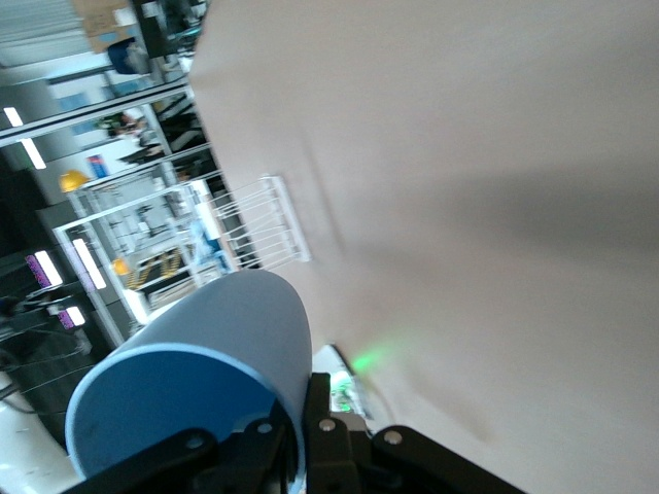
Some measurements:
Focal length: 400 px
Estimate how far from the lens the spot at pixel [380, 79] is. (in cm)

about 47.1 centimetres

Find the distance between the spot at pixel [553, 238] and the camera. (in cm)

about 34.4 centimetres

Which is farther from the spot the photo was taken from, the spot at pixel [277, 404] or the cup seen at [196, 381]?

the cup seen at [196, 381]

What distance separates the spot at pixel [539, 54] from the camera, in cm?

about 29.0 centimetres

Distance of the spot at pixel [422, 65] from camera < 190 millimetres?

nope

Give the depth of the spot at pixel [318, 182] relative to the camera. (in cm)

about 77.9 centimetres

